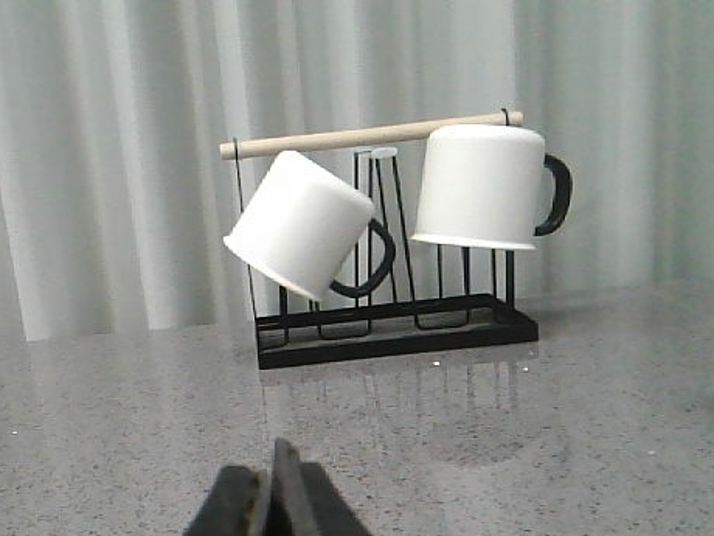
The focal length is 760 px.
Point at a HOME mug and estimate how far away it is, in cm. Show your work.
Pixel: (303, 221)
Edges: (286, 287), (351, 186)
Size in the image = sqrt((351 - 286)**2 + (287 - 186)**2) = 120 px
Actual size ~ 8.7 cm
Distance from the camera = focal length * actual size / size in the image = 760 * 8.7 / 120 = 55.1 cm
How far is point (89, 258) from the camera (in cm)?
79.2
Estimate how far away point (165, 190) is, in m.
0.757
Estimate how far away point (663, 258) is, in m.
0.780
